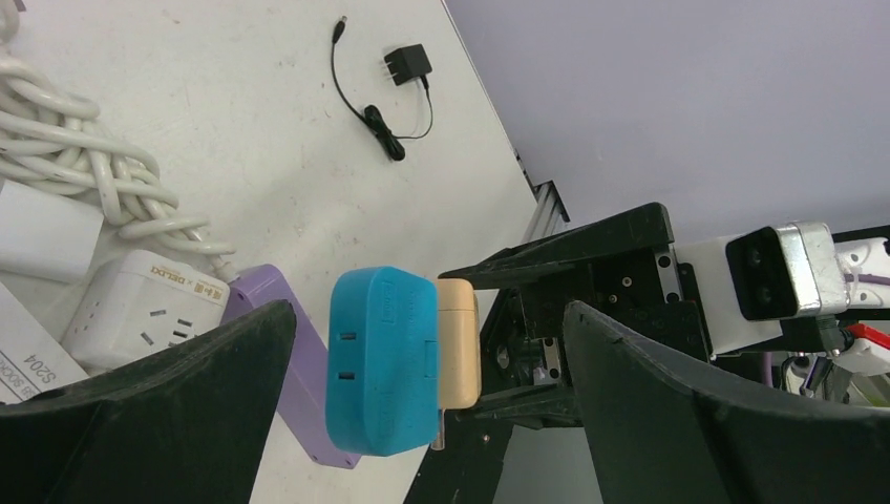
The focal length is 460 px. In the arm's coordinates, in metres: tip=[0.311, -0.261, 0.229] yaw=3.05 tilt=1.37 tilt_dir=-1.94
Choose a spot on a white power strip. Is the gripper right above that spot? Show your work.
White power strip: at (152, 303)
Where the gripper would land: (389, 315)
Error right in the picture ≈ -0.023 m
Error up in the picture ≈ 0.019 m
Picture right, in the arm's axes = (cos(yaw), sin(yaw)) = (cos(3.05), sin(3.05)) = (-0.996, 0.091)
Picture up, in the arm's axes = (-sin(yaw), cos(yaw)) = (-0.091, -0.996)
Move = error right × picture right + error up × picture up = -0.023 × (-0.996, 0.091) + 0.019 × (-0.091, -0.996) = (0.021, -0.021) m
Goal = tip + move = (0.311, -0.261) + (0.021, -0.021) = (0.332, -0.282) m
Distance to move = √(0.021² + (-0.021)²) = 0.030 m
Lined up (within 0.02 m)? 0.030 ≥ 0.02, so no
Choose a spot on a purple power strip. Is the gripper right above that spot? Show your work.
Purple power strip: at (260, 288)
Where the gripper would land: (389, 315)
Error right in the picture ≈ 0.037 m, after correcting for the viewing angle (in raw pixels, the point is left of the landing spot)
Error up in the picture ≈ 0.043 m
Picture right, in the arm's axes = (cos(yaw), sin(yaw)) = (cos(3.05), sin(3.05)) = (-0.996, 0.091)
Picture up, in the arm's axes = (-sin(yaw), cos(yaw)) = (-0.091, -0.996)
Move = error right × picture right + error up × picture up = 0.037 × (-0.996, 0.091) + 0.043 × (-0.091, -0.996) = (-0.041, -0.039) m
Goal = tip + move = (0.311, -0.261) + (-0.041, -0.039) = (0.270, -0.300) m
Distance to move = √((-0.041)² + (-0.039)²) = 0.057 m
Lined up (within 0.02 m)? 0.057 ≥ 0.02, so no
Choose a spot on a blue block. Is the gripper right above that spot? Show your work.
Blue block: at (381, 410)
Where the gripper would land: (389, 315)
Error right in the picture ≈ 0.001 m
Error up in the picture ≈ -0.031 m
Picture right, in the arm's axes = (cos(yaw), sin(yaw)) = (cos(3.05), sin(3.05)) = (-0.996, 0.091)
Picture up, in the arm's axes = (-sin(yaw), cos(yaw)) = (-0.091, -0.996)
Move = error right × picture right + error up × picture up = 0.001 × (-0.996, 0.091) + (-0.031) × (-0.091, -0.996) = (0.002, 0.031) m
Goal = tip + move = (0.311, -0.261) + (0.002, 0.031) = (0.313, -0.230) m
Distance to move = √(0.002² + 0.031²) = 0.031 m
Lined up (within 0.02 m)? 0.031 ≥ 0.02, so no
